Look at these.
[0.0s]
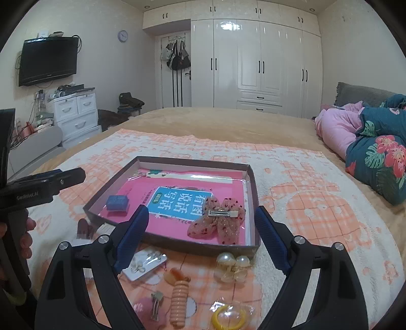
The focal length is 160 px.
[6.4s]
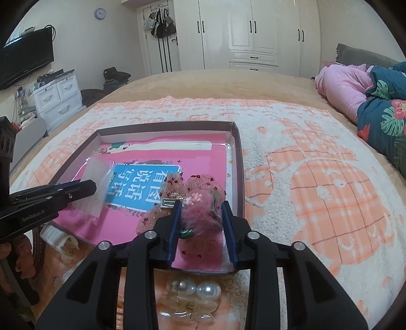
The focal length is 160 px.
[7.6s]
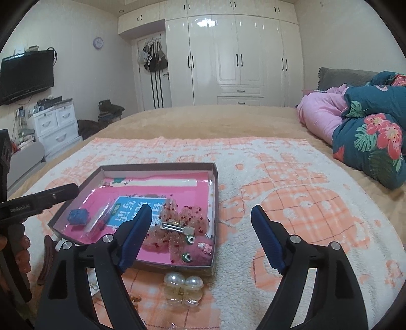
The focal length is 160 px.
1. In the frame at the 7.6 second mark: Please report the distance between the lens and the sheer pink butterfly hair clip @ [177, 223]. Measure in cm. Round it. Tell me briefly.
Somewhere near 20 cm.
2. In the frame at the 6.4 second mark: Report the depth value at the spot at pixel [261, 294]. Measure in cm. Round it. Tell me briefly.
I'd say 4 cm.
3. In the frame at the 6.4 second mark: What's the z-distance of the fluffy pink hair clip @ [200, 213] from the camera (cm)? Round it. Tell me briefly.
The depth is 10 cm.
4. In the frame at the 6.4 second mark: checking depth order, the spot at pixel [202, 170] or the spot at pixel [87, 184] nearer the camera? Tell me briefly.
It's the spot at pixel [87, 184].
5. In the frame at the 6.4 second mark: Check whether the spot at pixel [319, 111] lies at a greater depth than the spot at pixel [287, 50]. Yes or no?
no
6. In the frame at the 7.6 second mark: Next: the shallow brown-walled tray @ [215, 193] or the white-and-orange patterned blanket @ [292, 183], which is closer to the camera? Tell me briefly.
I'd say the shallow brown-walled tray.
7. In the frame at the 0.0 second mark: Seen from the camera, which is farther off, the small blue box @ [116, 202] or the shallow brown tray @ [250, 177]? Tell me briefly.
My answer is the shallow brown tray.
